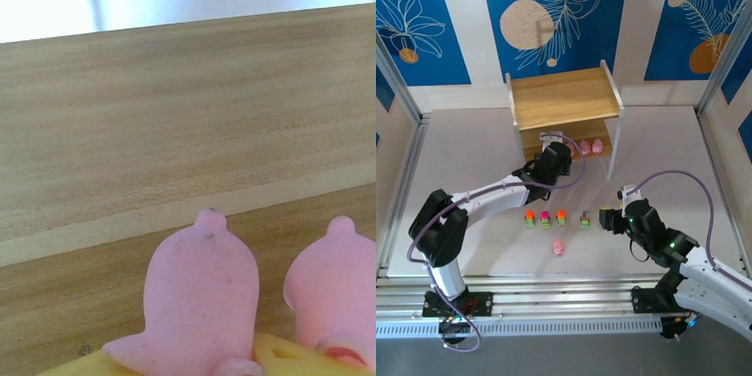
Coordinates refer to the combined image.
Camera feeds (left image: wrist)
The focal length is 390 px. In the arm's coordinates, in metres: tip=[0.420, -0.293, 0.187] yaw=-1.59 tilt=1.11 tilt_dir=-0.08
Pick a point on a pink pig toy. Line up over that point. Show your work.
Pink pig toy: at (200, 310)
Going straight down, the gripper lands at: (202, 355)
Gap right in the image ≈ -0.002 m
Gap up in the image ≈ 0.001 m
Image right, in the arm's axes = (cos(yaw), sin(yaw)) = (cos(-1.59), sin(-1.59)) = (-0.019, -1.000)
Image up, in the arm's axes = (-sin(yaw), cos(yaw)) = (1.000, -0.019)
Move = gap right × image right + gap up × image up = -0.002 × (-0.019, -1.000) + 0.001 × (1.000, -0.019) = (0.001, 0.002) m
Goal = tip + move = (0.420, -0.293) + (0.001, 0.002) = (0.421, -0.291) m
Length of the move = √(0.001² + 0.002²) = 0.002 m
Lined up before the move (within 0.02 m)? 0.002 < 0.02, so yes
